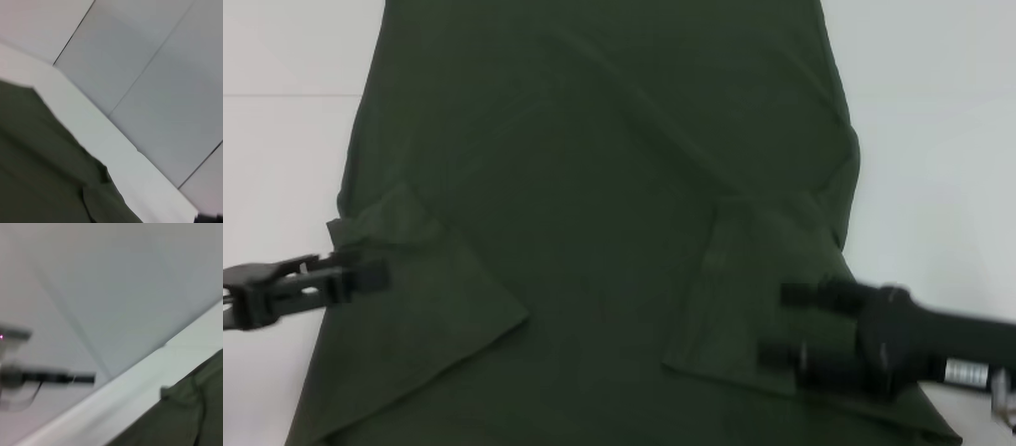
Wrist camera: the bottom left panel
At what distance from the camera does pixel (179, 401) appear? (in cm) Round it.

About 51 centimetres.

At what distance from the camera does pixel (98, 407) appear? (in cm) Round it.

About 70 centimetres.

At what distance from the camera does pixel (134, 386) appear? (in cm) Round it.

About 71 centimetres.

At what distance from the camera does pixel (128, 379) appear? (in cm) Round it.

About 77 centimetres.

